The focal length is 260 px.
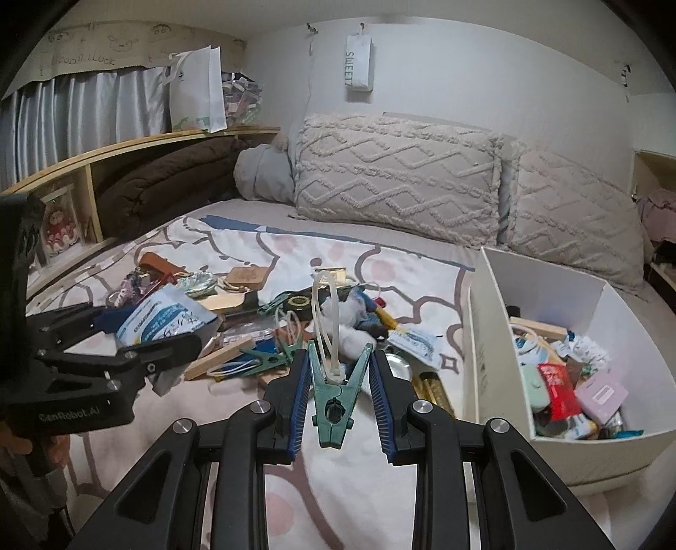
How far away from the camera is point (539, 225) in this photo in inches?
23.37

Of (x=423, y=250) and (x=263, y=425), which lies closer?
(x=263, y=425)

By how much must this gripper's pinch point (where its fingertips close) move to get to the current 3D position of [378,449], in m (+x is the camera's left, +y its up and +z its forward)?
(-0.033, -0.107, 0.074)

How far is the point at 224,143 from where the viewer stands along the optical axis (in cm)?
81.9

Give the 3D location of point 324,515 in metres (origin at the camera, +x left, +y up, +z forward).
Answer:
(0.013, -0.174, 0.148)

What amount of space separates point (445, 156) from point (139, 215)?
928 millimetres

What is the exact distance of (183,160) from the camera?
2.214 feet

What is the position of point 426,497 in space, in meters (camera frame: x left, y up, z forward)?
(-0.020, -0.048, 0.045)

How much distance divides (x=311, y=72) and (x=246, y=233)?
1059 millimetres

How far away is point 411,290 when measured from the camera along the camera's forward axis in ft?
1.395

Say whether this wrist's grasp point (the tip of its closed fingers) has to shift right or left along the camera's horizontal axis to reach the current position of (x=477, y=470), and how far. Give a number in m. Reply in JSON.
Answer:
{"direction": "right", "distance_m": 0.043}

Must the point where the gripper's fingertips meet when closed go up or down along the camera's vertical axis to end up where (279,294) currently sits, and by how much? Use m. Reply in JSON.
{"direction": "up", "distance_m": 0.032}

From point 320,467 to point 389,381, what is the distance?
6.02 inches

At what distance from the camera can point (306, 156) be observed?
0.762 metres

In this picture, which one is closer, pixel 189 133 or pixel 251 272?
pixel 251 272

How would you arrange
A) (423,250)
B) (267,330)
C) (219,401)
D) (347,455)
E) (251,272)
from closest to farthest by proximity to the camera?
(347,455), (219,401), (267,330), (251,272), (423,250)

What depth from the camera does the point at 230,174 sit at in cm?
89.7

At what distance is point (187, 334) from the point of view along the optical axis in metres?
0.130

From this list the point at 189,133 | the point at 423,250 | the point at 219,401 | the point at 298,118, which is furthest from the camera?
the point at 298,118

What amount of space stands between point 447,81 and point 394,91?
0.843ft

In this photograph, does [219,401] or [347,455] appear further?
[219,401]

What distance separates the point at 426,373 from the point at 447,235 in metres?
0.553

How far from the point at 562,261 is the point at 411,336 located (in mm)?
694

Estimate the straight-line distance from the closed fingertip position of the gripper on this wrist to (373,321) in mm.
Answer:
185

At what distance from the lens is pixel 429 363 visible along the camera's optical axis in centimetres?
26.6

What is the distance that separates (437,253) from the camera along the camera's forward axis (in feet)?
2.089

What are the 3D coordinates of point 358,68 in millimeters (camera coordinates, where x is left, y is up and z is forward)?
(-77, 980, 835)
